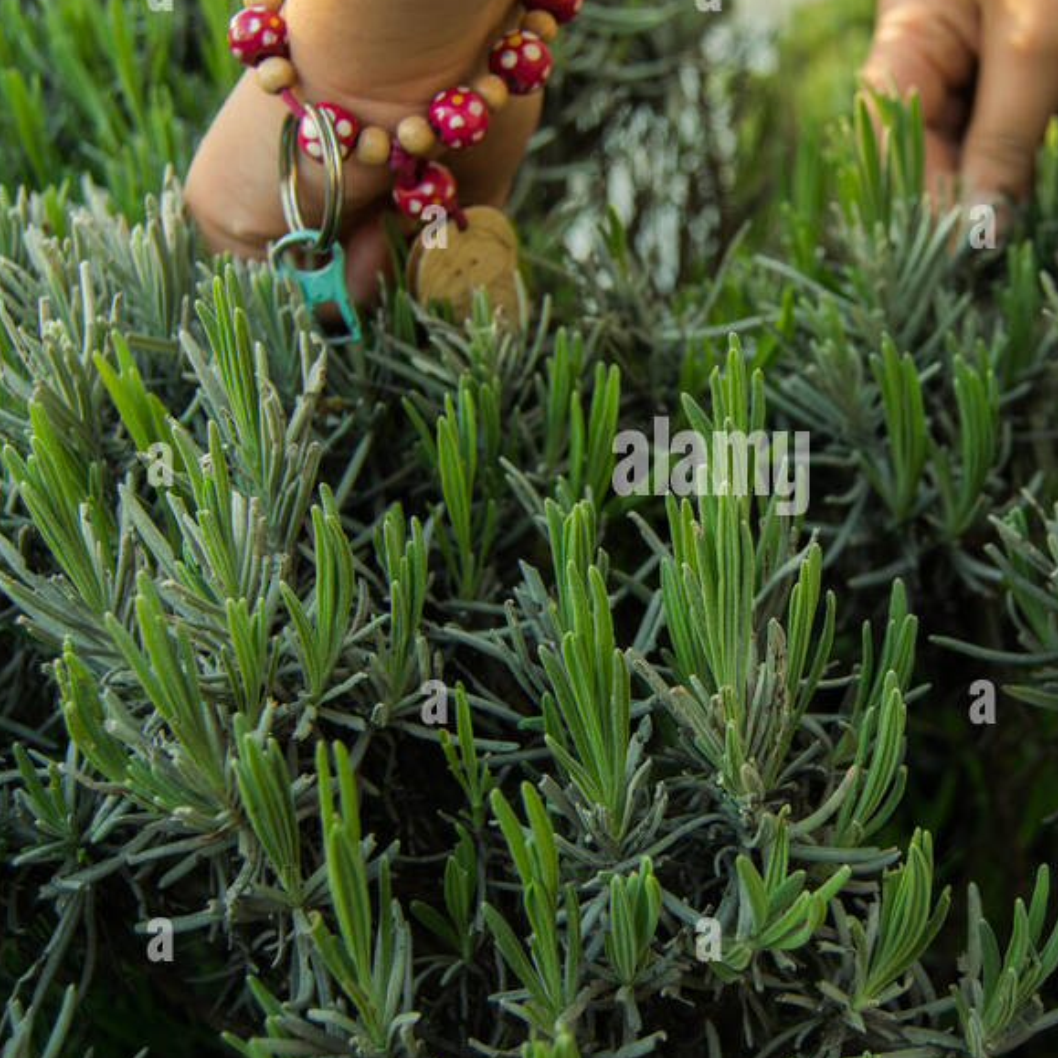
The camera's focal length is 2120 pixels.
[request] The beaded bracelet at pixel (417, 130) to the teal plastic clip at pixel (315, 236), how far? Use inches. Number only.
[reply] 1.0
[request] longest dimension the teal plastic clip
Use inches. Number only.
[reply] 1.6
